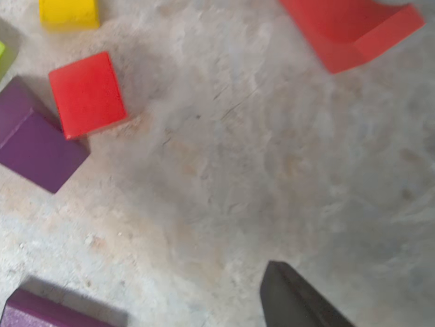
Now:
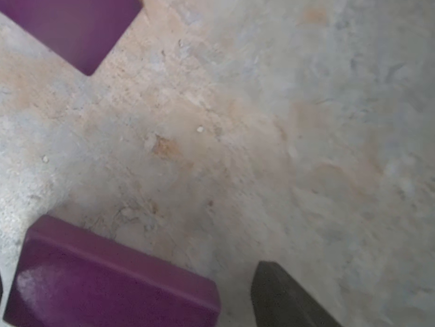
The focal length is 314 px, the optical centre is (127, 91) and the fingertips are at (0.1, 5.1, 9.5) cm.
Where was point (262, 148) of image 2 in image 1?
[156, 249]
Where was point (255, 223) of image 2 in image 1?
[150, 296]
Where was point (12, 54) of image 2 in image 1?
[5, 174]
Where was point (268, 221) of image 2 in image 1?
[157, 295]
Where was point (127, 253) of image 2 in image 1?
[69, 313]
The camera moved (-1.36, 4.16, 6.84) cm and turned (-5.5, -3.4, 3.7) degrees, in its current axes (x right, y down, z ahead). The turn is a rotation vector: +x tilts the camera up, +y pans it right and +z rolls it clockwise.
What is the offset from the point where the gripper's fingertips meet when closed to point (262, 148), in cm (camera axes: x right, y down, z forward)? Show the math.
Match in image 1: (156, 249)
Lens distortion: small
With the camera's turn undone = (156, 249) rotated by (5.5, 3.4, -3.7) degrees = (182, 211)
Shift in x = 182 - 262 = -80 px
Pixels from centre = 182 - 127 = 55 px
Depth = (focal length * move right - pixels from centre * move ahead) / shift = (314 * (-1.36) - 55 * 6.84) / (-80) = (-427.04 - 376.2) / (-80) = -803.24 / (-80) = 10.0 cm
Right of the camera = (x - centre x) * depth / focal length = (262 - 127) * 10.0 / 314 = 4.3 cm
Down from the camera = (y - centre y) * depth / focal length = (148 - 91) * 10.0 / 314 = 1.8 cm
Offset = (right, down, depth) - fingertips = (4.3, 1.8, 10.0) - (0.1, 5.1, 9.5) = (4.2, -3.3, 0.5) cm
Between the fingers? no
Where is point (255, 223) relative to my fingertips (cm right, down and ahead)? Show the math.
Match in image 1: (150, 296)
Lens distortion: small
With the camera's turn undone = (150, 296) rotated by (5.5, 3.4, -3.7) degrees = (179, 254)
Shift in x = 179 - 255 = -76 px
Pixels from centre = 179 - 127 = 52 px
Depth = (focal length * move right - pixels from centre * move ahead) / shift = (314 * (-1.36) - 52 * 6.84) / (-76) = (-427.04 - 355.68) / (-76) = -782.72 / (-76) = 10.3 cm
Right of the camera ≈ 4.2 cm
Down from the camera ≈ 4.0 cm
Offset = (right, down, depth) - fingertips = (4.2, 4.0, 10.3) - (0.1, 5.1, 9.5) = (4.1, -1.1, 0.8) cm
Between the fingers? maybe
